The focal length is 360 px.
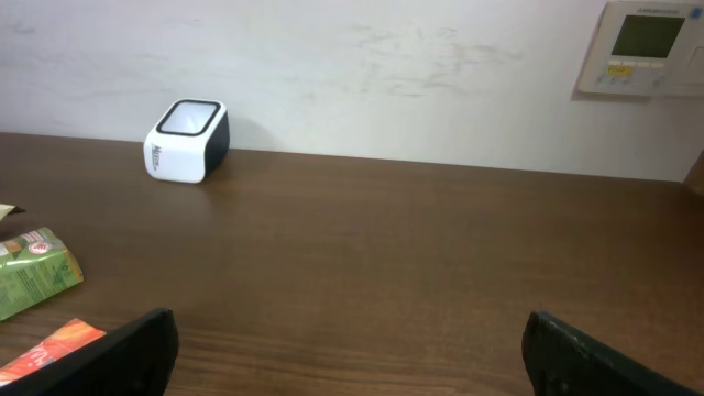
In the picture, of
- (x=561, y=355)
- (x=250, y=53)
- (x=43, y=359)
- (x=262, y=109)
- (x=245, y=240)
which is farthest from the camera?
(x=262, y=109)

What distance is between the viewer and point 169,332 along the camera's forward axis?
92 mm

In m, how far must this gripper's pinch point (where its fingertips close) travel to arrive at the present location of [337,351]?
0.210

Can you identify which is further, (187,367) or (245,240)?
(245,240)

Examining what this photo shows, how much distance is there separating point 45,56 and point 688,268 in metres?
0.950

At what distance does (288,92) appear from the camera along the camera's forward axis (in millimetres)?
582

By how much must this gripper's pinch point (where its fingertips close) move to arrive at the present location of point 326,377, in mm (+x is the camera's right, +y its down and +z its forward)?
(-17, 100, 169)

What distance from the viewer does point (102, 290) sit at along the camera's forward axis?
326 millimetres

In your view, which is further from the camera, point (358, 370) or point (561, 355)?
point (358, 370)

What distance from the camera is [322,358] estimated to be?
0.915 feet

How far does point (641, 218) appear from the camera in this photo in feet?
1.639

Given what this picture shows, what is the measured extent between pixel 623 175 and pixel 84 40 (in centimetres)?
92.6

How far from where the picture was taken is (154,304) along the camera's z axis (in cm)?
31.6

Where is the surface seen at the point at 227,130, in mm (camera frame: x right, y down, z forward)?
(-195, -106, 572)

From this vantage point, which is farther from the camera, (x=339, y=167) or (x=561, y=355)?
(x=339, y=167)

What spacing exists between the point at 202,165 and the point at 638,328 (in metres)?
0.528

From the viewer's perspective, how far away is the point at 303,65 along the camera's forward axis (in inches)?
22.07

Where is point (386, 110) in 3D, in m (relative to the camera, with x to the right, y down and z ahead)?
(0.062, -0.141, 0.587)

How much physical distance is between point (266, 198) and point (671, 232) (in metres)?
0.545

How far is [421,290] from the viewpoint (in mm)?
351

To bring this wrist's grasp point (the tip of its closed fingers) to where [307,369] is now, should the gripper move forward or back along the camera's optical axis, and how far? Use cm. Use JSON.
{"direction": "forward", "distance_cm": 17.5}

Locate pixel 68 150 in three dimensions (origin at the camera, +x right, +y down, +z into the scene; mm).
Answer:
(-466, -77, 588)

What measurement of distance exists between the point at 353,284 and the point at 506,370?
0.149 metres

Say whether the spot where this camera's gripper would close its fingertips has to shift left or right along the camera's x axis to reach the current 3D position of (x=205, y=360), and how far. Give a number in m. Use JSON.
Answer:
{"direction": "left", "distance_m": 0.110}

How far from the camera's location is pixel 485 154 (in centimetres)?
61.4

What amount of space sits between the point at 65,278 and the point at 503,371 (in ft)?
1.246

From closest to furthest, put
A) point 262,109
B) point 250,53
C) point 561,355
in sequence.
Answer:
point 561,355
point 250,53
point 262,109
